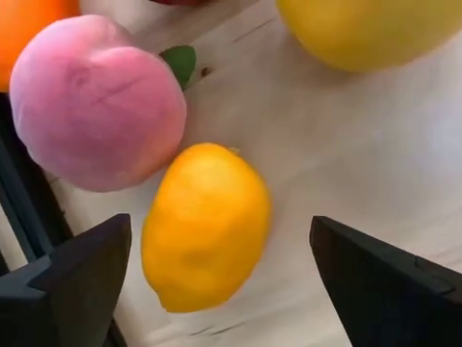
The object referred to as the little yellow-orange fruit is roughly 0.079 metres long.
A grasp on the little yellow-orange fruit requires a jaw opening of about 0.055 metres.
